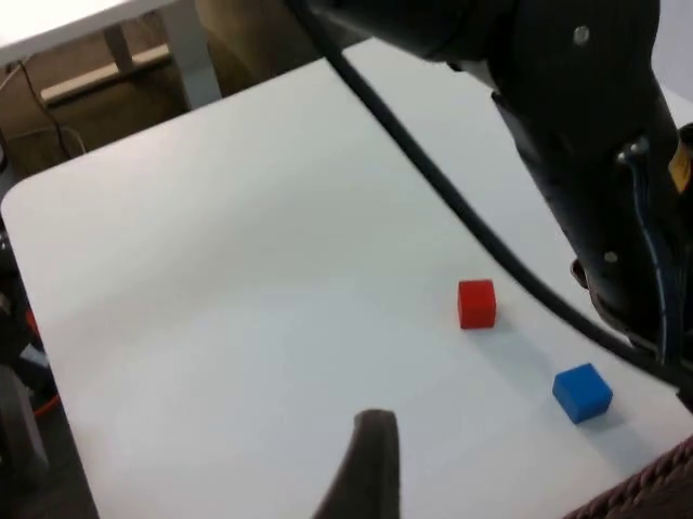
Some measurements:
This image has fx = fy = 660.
The red block located at 476,302 — how long is it?
A) 2.8 centimetres
B) 4.2 centimetres
Answer: B
Quick check: how far is the small blue block located at 583,391 from the red block located at 476,302?
A) 21.2 centimetres
B) 5.6 centimetres
C) 10.9 centimetres
Answer: C
I'm about to grab the red block located at 476,302. How wide is it?
A) 0.7 centimetres
B) 1.5 centimetres
C) 3.0 centimetres
Answer: C
